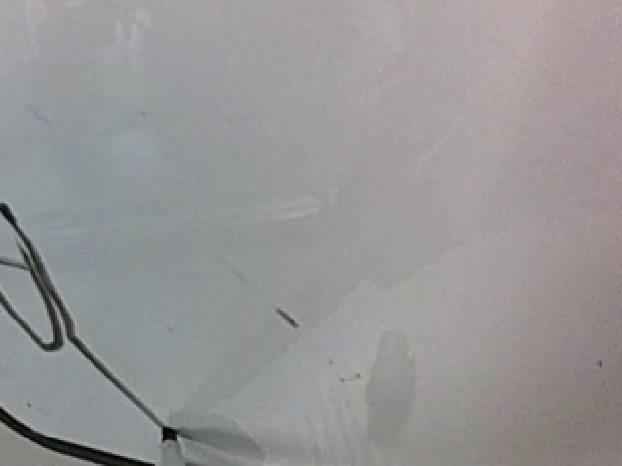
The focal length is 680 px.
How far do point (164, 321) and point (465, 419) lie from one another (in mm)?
52

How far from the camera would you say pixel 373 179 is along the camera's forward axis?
0.260ft

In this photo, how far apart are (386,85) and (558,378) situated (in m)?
0.047

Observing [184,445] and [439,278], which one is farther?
[184,445]

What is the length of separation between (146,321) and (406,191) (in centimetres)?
5.5

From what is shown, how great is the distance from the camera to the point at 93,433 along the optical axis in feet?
0.484

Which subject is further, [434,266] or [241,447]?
[241,447]

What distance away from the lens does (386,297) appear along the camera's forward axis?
91 millimetres

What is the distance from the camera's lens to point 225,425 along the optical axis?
126mm

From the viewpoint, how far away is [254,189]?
86 millimetres

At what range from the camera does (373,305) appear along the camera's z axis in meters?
0.093

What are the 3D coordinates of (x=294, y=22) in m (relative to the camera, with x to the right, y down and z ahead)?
(-0.001, -0.022, 0.069)

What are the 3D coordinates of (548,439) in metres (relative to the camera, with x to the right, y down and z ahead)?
(0.038, 0.031, 0.098)

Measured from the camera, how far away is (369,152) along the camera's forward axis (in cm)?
7.7

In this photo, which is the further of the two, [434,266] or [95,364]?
[95,364]

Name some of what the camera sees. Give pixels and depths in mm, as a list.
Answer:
- board [390,146]: 76 mm

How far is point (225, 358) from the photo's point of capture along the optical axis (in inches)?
4.38
